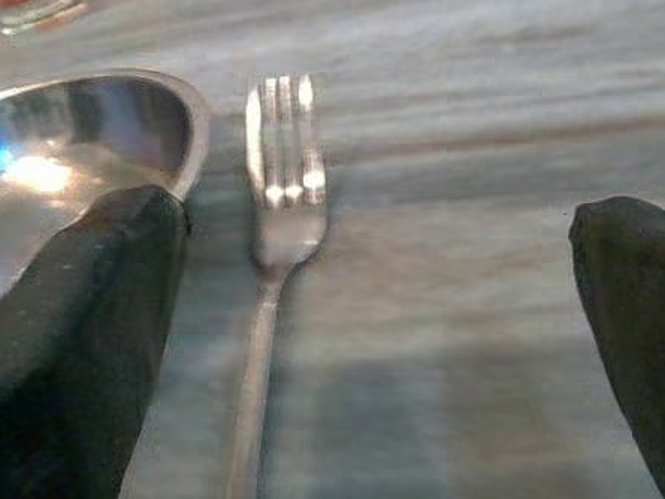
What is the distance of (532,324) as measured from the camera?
130 millimetres

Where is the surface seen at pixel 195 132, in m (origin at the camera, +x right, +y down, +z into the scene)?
(-0.037, -0.032, 0.162)

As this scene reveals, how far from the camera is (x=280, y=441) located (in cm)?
12.2

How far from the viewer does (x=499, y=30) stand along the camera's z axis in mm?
241

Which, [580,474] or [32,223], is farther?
[32,223]

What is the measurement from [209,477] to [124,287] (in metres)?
0.059

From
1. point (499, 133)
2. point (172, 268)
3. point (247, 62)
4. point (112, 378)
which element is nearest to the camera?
point (112, 378)

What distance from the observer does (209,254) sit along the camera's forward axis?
0.169 m

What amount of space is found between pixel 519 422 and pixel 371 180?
8.8 cm

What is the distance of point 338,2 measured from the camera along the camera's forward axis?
0.304 m

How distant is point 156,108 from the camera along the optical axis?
18.7cm

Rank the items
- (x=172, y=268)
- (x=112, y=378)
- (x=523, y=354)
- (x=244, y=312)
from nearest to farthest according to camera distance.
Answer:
(x=112, y=378)
(x=172, y=268)
(x=523, y=354)
(x=244, y=312)

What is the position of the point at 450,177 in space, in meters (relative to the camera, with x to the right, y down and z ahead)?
(0.034, -0.021, 0.174)

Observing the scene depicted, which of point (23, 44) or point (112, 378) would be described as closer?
point (112, 378)

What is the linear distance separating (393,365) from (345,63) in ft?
0.506

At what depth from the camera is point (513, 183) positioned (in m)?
0.166

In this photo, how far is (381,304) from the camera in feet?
0.469

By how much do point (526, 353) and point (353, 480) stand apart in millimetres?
43

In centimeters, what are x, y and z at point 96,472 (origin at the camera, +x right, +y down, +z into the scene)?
(-2.6, 2.5, 7.0)

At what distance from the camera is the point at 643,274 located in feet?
0.257

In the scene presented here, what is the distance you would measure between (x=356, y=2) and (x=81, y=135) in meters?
0.163

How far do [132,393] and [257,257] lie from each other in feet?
0.289
